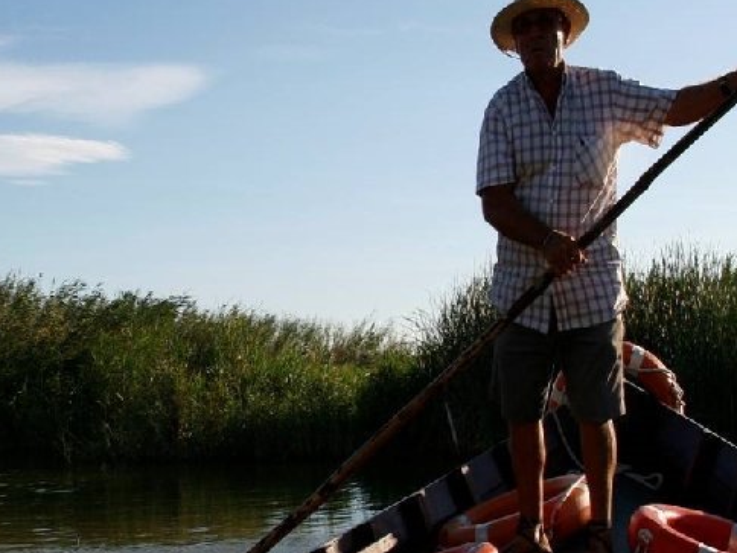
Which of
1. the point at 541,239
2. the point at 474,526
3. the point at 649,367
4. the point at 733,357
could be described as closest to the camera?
the point at 541,239

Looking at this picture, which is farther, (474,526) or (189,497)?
(189,497)

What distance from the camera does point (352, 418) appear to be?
48.1 ft

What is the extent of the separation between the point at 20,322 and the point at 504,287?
13.7m

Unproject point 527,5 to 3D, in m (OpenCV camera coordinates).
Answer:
(0.53, -0.90, 4.21)

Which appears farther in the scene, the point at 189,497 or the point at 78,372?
the point at 78,372

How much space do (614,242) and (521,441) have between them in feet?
2.44

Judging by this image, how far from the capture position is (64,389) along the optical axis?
628 inches

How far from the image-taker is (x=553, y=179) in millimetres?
4146

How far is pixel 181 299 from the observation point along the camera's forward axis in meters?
17.4

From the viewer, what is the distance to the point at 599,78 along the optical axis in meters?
4.20

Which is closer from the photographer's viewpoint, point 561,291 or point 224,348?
point 561,291

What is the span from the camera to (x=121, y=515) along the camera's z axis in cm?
1102

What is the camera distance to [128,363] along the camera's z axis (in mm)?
15750

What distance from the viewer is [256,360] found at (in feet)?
52.7

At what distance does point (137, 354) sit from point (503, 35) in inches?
477

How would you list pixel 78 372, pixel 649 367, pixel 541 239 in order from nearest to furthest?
pixel 541 239 → pixel 649 367 → pixel 78 372

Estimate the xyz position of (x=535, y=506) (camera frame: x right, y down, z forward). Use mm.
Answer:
(574, 791, 4366)

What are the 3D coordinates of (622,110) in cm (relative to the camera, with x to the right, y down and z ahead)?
(84, -55, 419)

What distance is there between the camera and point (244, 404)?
15.5 m

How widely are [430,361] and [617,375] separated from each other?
9.65m

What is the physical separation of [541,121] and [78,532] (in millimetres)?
7186

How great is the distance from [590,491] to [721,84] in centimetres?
140
